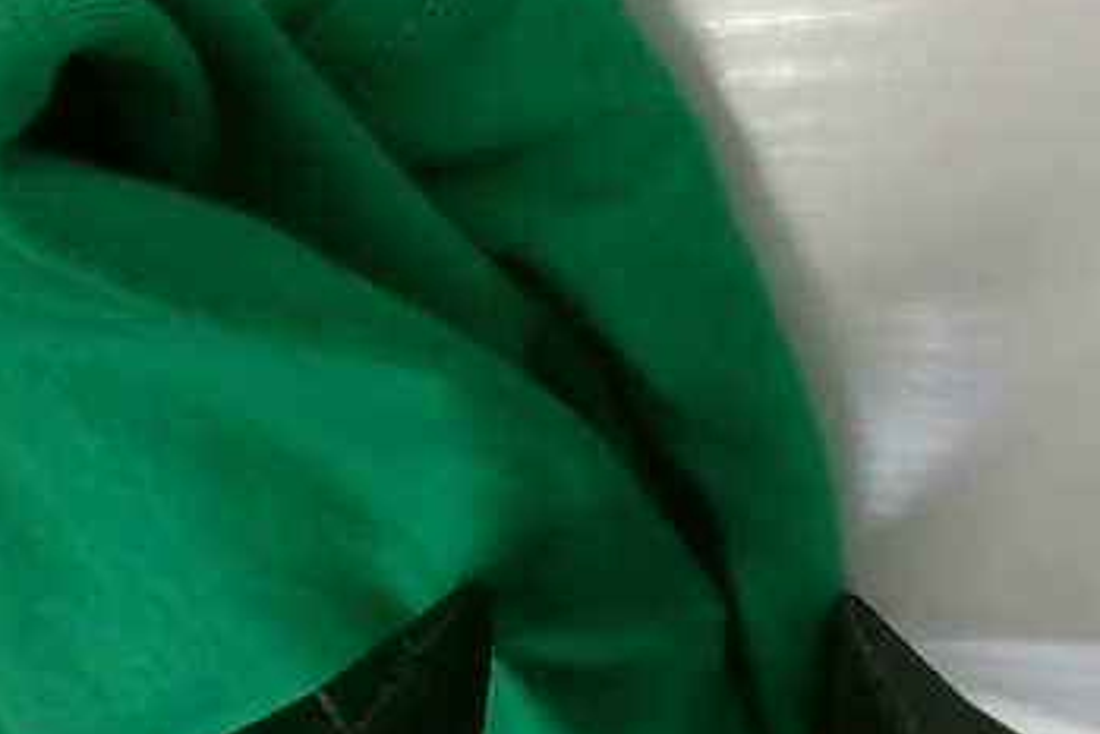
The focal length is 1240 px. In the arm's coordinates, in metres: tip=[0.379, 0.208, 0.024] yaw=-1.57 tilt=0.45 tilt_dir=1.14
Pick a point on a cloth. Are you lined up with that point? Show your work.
Cloth: pixel (209, 263)
Where the gripper would land: (651, 626)
Offset right in the picture ≈ -0.038 m
Offset up in the picture ≈ 0.050 m
Picture right, in the arm's axes = (cos(yaw), sin(yaw)) = (cos(-1.57), sin(-1.57)) = (0.001, -1.000)
Picture up, in the arm's axes = (-sin(yaw), cos(yaw)) = (1.000, 0.001)
Move = offset right × picture right + offset up × picture up = -0.038 × (0.001, -1.000) + 0.050 × (1.000, 0.001) = (0.050, 0.038) m
Target = tip + move = (0.379, 0.208) + (0.050, 0.038) = (0.429, 0.246) m
Length of the move = √(0.050² + 0.038²) = 0.063 m
Lined up (within 0.02 m)? 0.063 ≥ 0.02, so no
